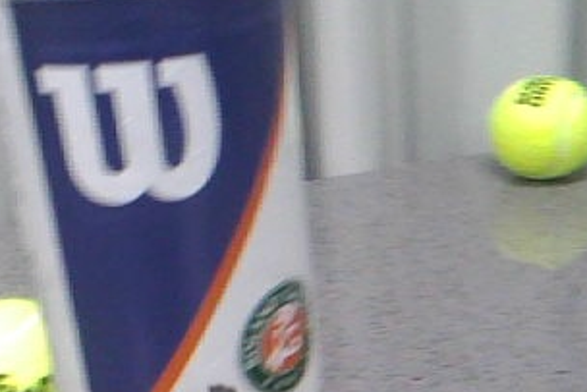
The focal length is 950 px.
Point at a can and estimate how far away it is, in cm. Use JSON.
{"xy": [138, 47], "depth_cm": 18.6}
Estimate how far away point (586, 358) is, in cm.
41.5
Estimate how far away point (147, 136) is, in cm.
19.4
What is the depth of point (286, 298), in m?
0.223
